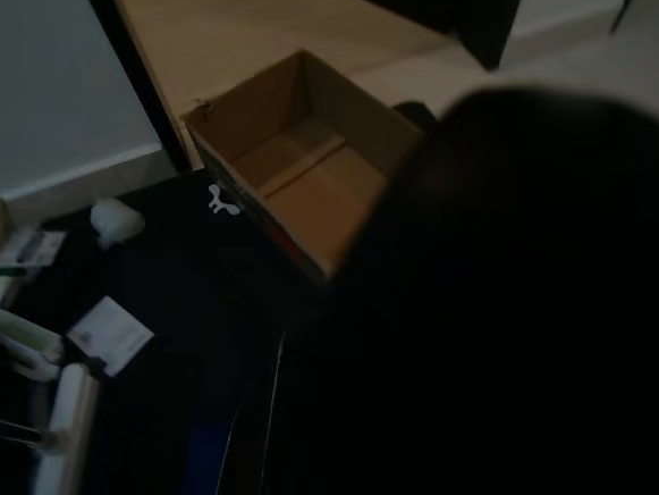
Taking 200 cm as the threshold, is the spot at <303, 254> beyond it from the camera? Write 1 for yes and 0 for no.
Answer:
0
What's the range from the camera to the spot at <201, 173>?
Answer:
96.1 cm.
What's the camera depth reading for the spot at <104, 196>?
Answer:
92.0 cm.
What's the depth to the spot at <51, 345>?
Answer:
73.2 cm.
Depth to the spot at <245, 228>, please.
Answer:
88.3 cm.
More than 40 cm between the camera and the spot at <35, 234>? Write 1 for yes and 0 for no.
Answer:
1
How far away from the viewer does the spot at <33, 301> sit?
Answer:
80.0 cm.
